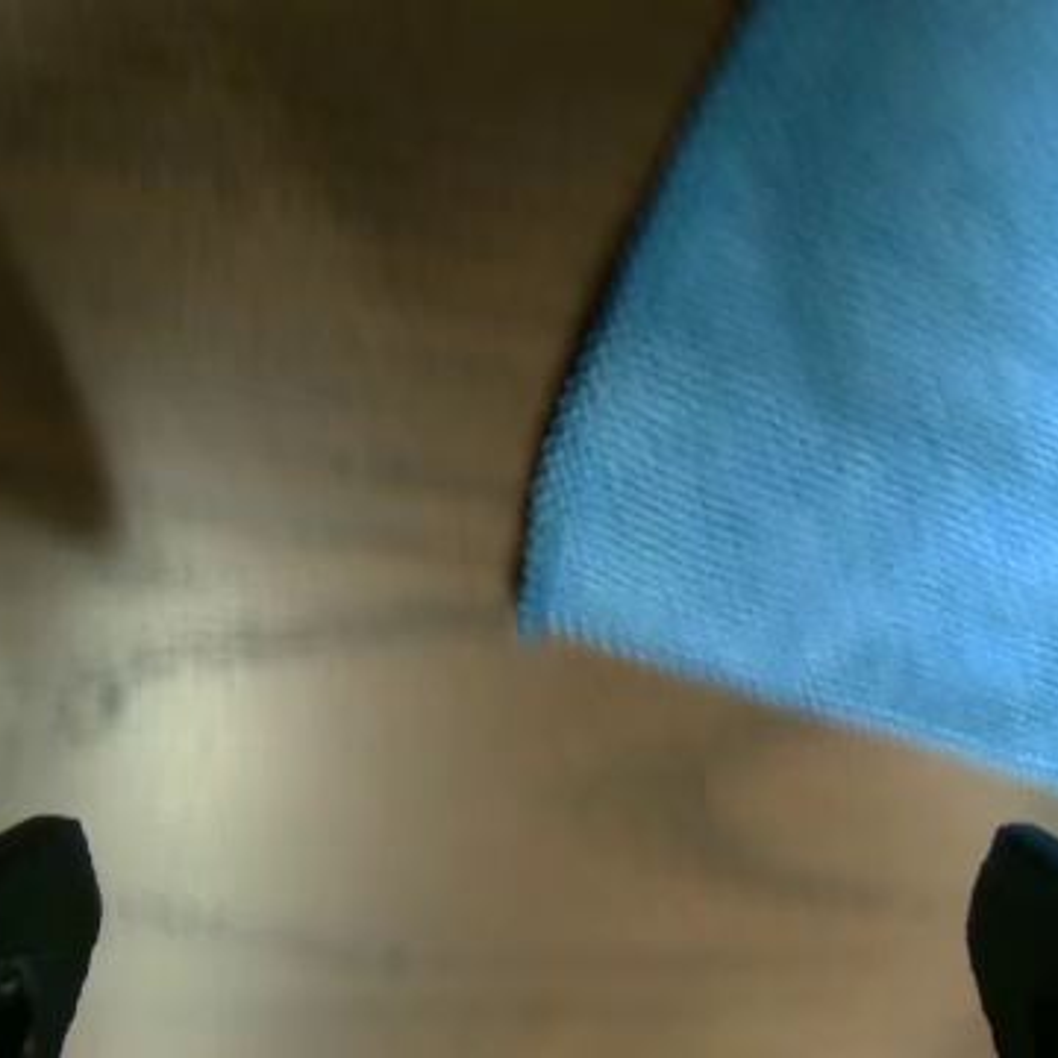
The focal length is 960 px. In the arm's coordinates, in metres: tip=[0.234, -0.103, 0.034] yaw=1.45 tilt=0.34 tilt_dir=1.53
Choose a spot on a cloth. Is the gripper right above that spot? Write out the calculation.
Cloth: at (997, 483)
Spot straight below the gripper: (406, 630)
Error right in the picture ≈ 0.099 m
Error up in the picture ≈ 0.013 m
Picture right, in the arm's axes = (cos(yaw), sin(yaw)) = (cos(1.45), sin(1.45)) = (0.121, 0.993)
Picture up, in the arm's axes = (-sin(yaw), cos(yaw)) = (-0.993, 0.121)
Move = error right × picture right + error up × picture up = 0.099 × (0.121, 0.993) + 0.013 × (-0.993, 0.121) = (-0.001, 0.100) m
Target = tip + move = (0.234, -0.103) + (-0.001, 0.100) = (0.233, -0.003) m
Length of the move = √((-0.001)² + 0.100²) = 0.100 m
Lined up (within 0.02 m)? 0.100 ≥ 0.02, so no
